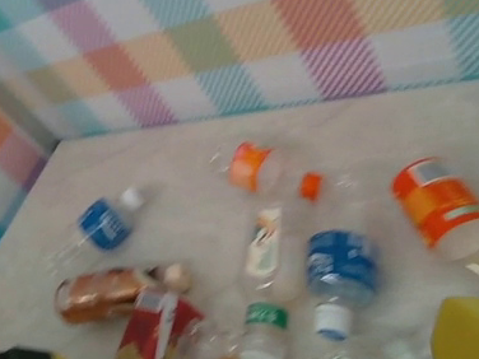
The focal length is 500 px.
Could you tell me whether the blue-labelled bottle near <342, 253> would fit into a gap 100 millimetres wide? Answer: Yes
